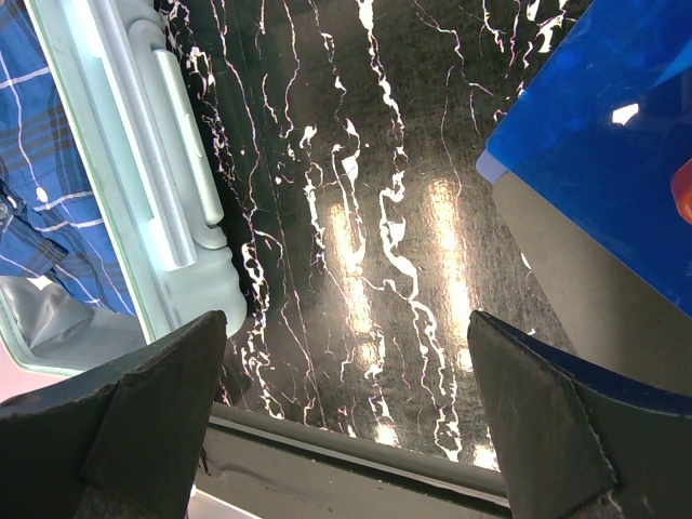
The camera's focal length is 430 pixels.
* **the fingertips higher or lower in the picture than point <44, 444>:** Higher
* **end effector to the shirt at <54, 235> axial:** 208 millimeters
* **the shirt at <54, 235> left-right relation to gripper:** Left
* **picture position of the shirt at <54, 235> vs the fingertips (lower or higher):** Higher
